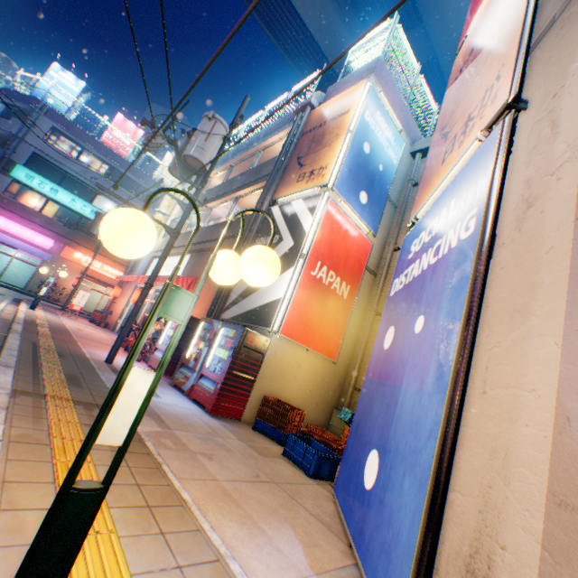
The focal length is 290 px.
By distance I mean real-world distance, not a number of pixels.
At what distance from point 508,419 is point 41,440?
13.1 feet

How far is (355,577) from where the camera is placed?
8.43ft

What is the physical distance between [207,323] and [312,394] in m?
3.74

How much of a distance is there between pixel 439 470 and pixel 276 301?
19.5ft

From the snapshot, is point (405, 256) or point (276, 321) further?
point (276, 321)

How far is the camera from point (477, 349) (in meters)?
2.36

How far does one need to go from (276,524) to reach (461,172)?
4.45 meters

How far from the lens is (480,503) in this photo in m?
1.78

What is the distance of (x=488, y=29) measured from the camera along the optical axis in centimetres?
462

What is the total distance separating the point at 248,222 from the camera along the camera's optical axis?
10641mm

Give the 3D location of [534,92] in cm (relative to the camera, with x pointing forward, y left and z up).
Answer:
(290, -246, 197)

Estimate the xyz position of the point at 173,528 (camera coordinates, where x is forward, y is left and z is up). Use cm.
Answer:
(230, 92, -191)

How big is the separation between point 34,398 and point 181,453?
2021mm

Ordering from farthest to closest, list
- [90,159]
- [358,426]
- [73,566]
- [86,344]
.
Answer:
[90,159] > [86,344] > [358,426] > [73,566]

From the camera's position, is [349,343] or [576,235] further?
[349,343]

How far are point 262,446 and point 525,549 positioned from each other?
4752 millimetres

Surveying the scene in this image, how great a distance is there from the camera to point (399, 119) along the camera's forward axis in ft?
37.2

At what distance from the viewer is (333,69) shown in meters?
22.8

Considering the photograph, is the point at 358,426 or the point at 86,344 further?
the point at 86,344

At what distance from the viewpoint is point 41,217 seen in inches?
1024

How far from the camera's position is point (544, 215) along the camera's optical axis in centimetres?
212

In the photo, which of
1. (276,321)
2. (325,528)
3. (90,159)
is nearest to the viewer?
(325,528)

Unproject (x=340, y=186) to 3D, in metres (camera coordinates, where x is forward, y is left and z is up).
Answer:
(8.95, -1.58, 3.17)
